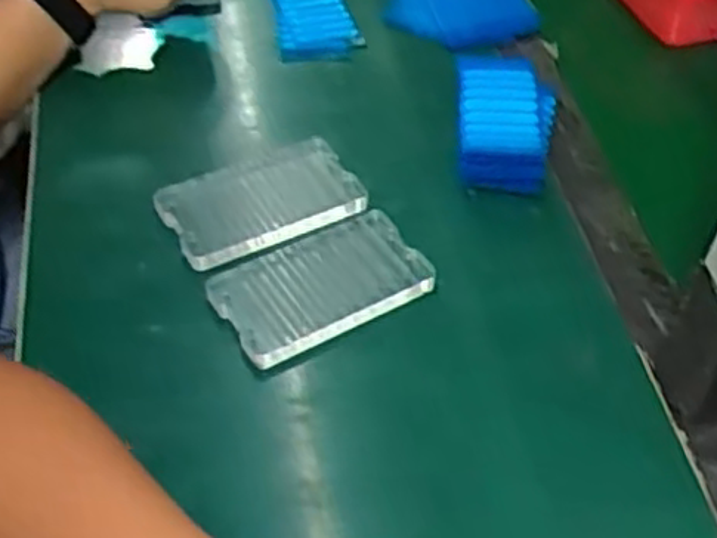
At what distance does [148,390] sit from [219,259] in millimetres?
102

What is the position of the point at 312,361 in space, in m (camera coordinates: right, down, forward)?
(-0.026, 0.053, 0.562)

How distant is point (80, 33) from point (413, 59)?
243 millimetres

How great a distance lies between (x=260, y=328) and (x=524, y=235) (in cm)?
17.9

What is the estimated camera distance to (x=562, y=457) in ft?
1.696

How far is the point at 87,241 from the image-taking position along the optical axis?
588mm

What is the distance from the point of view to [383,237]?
611 millimetres

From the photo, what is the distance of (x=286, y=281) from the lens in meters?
0.583

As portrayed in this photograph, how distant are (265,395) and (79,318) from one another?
0.115 meters

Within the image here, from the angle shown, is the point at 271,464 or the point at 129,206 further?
the point at 129,206

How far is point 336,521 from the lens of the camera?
487mm

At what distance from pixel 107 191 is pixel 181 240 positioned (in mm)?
63

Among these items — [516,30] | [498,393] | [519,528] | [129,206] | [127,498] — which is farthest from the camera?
[516,30]

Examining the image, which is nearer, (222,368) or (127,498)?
(127,498)

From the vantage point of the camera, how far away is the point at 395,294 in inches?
22.60

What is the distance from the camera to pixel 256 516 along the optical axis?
485 mm

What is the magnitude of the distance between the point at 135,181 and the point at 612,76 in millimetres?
461

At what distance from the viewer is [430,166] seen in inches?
25.79

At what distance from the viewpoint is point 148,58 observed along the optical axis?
749 mm

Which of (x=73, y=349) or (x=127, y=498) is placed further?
(x=73, y=349)

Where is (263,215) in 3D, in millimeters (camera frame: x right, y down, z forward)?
(-59, -34, 617)

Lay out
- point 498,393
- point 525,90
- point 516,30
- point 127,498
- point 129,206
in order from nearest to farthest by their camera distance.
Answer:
point 127,498, point 498,393, point 129,206, point 525,90, point 516,30

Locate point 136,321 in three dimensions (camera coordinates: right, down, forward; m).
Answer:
(-0.125, 0.030, 0.562)
